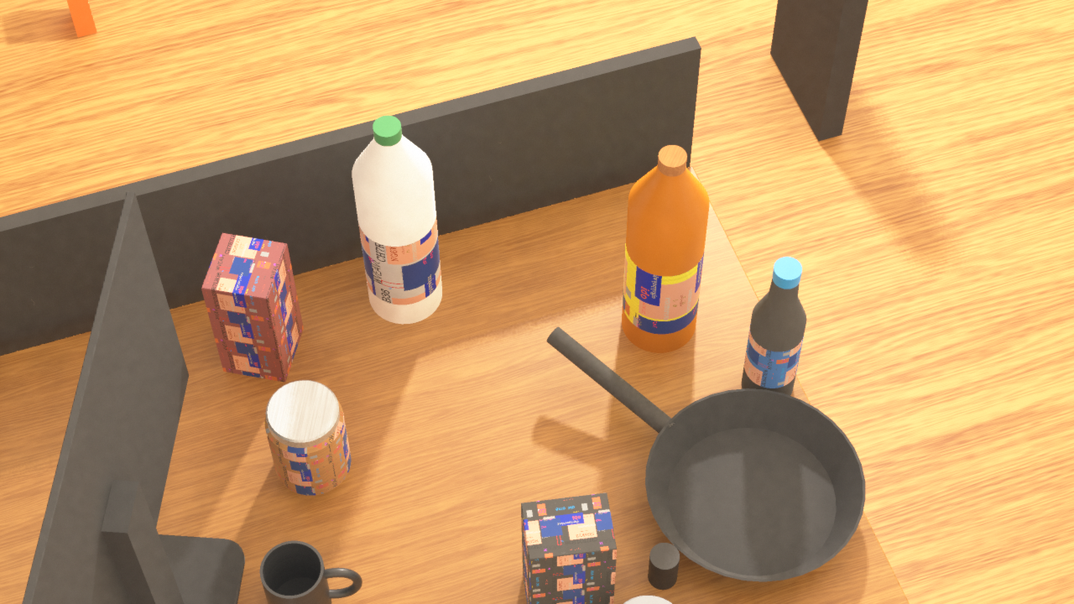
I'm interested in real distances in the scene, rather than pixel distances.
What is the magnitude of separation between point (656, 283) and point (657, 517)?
259 mm

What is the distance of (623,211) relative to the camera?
2.318 meters

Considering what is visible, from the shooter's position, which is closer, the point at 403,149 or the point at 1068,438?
the point at 403,149

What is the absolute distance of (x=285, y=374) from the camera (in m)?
2.173

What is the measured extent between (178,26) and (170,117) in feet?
0.759

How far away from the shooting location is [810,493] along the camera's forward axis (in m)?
2.088

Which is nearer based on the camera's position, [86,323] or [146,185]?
[146,185]

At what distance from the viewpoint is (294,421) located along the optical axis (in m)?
2.012

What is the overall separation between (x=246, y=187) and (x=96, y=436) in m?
0.502

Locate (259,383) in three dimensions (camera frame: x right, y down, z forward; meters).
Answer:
(-0.321, 0.095, 2.179)

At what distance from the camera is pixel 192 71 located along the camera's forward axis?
3.615 m

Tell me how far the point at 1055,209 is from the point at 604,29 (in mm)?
924

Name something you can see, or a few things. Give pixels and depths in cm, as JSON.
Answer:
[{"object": "jar", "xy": [307, 438], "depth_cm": 200.0}, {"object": "bottle", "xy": [664, 254], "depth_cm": 203.9}]

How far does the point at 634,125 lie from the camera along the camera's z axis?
2303mm

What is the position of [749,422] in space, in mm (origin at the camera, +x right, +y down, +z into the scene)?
(241, 137, 2133)

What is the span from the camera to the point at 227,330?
2109 millimetres

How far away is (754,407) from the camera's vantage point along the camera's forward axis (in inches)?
83.65

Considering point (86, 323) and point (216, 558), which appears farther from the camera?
point (86, 323)
